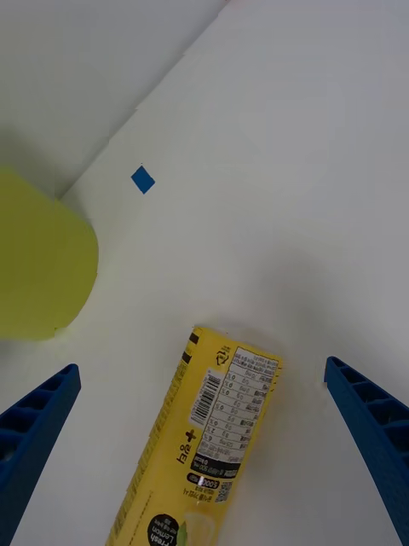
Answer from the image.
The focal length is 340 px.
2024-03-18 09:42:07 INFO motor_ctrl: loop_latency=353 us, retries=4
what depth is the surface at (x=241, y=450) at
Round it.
8in

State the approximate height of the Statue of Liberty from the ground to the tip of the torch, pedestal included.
About 93 metres

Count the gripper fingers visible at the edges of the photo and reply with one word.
Two

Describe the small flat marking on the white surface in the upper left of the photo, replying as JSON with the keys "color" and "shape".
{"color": "blue", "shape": "square"}

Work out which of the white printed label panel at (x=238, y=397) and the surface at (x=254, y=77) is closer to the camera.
the white printed label panel at (x=238, y=397)

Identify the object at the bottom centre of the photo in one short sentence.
It is a long yellow package with printed text and a barcode.

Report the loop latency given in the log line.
353 us

